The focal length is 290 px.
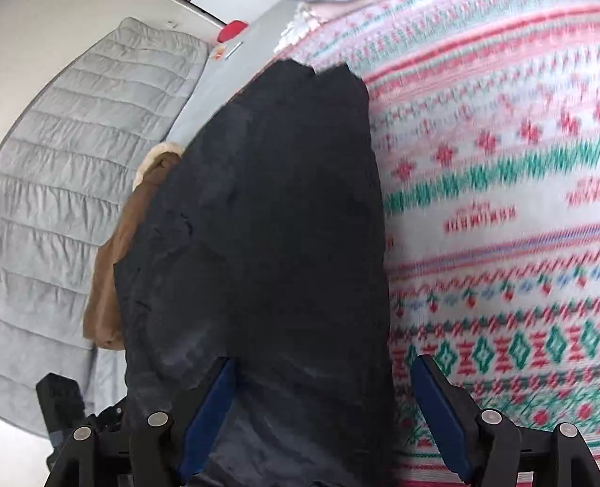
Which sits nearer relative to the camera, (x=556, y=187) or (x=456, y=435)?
(x=456, y=435)

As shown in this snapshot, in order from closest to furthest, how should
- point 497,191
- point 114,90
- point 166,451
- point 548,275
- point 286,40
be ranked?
point 166,451 < point 548,275 < point 497,191 < point 286,40 < point 114,90

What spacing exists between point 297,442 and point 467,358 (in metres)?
0.094

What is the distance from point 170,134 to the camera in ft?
3.008

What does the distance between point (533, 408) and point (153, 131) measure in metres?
1.147

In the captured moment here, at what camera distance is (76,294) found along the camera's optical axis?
0.636 meters

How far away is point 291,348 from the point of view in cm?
14.0

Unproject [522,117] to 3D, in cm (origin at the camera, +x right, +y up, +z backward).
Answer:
(13.0, 8.2, -12.7)

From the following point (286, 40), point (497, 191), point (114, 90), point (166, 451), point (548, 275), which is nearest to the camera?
point (166, 451)

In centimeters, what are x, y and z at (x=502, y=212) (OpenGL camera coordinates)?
(10.3, 1.9, -12.4)

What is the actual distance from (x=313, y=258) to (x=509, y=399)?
0.121m

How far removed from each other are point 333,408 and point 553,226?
0.140 metres

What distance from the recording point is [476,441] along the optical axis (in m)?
0.056

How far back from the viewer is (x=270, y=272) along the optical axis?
0.163 metres

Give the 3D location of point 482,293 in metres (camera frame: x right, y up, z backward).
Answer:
(0.088, -0.022, -0.120)

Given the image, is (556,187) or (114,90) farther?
(114,90)

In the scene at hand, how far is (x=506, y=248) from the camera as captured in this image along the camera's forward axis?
0.117m

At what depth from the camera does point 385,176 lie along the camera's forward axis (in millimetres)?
188

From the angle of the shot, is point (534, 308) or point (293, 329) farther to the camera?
point (293, 329)

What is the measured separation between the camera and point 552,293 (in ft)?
0.309

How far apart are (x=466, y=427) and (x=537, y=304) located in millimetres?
76

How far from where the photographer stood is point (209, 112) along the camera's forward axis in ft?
2.239

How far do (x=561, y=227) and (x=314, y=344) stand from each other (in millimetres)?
139
